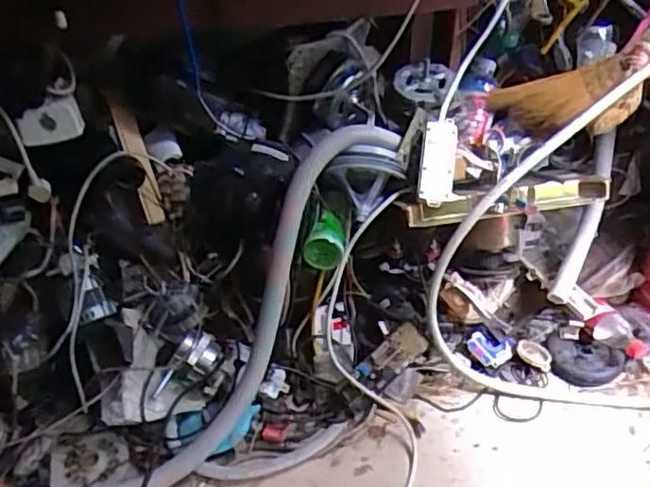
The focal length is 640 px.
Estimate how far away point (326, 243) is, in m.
1.045
